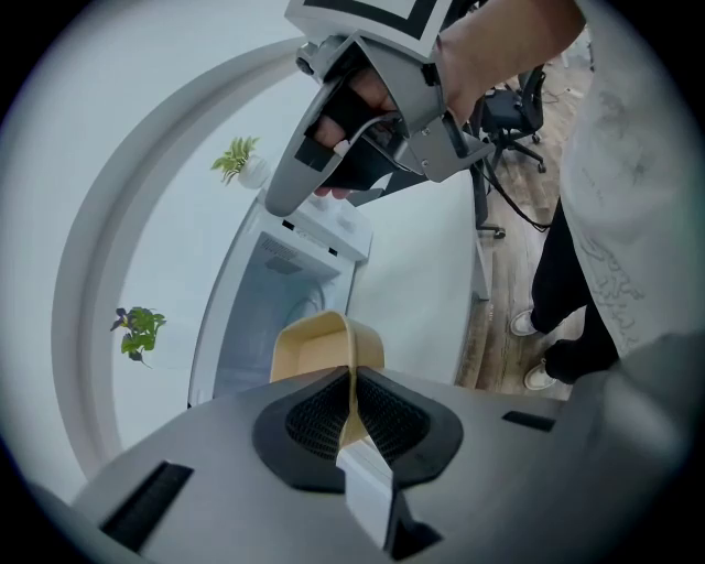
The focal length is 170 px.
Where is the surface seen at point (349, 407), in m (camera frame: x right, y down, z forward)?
(-0.002, 0.086, 0.101)

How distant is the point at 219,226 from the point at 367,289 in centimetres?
55.0

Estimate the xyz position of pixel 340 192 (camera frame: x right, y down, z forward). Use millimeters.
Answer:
(-11, -88, 147)

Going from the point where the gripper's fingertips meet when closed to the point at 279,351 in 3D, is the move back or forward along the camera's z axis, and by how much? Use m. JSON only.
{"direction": "forward", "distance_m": 0.077}

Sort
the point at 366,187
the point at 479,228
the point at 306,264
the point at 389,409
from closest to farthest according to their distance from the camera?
the point at 389,409
the point at 366,187
the point at 306,264
the point at 479,228

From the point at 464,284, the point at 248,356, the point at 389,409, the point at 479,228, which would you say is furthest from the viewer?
the point at 479,228

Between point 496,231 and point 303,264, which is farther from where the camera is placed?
point 496,231

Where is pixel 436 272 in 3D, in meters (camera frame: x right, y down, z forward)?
(0.137, -0.019, 0.250)

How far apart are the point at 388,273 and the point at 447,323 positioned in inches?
5.76

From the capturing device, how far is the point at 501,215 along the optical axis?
680mm

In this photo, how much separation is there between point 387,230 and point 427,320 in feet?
0.73

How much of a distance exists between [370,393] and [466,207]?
1.047 feet

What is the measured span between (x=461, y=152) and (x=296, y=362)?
266 mm

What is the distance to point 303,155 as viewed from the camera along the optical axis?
0.08 meters

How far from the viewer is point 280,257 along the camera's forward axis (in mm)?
326

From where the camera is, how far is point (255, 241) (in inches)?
8.91

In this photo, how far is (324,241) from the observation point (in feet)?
1.03

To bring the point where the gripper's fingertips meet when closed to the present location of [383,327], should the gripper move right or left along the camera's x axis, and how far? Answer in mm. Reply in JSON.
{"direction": "right", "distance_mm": 49}

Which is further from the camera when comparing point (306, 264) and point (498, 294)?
point (498, 294)

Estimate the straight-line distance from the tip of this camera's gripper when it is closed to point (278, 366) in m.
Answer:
0.13

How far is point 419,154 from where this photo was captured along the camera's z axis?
0.09 metres

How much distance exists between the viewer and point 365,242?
357mm

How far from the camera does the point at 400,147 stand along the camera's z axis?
0.09m

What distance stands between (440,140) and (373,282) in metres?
0.27

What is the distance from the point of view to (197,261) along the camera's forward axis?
42.9cm

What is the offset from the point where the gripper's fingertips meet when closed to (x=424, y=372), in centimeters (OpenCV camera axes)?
(9.6, 7.3, 10.0)

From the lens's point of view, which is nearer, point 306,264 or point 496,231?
point 306,264
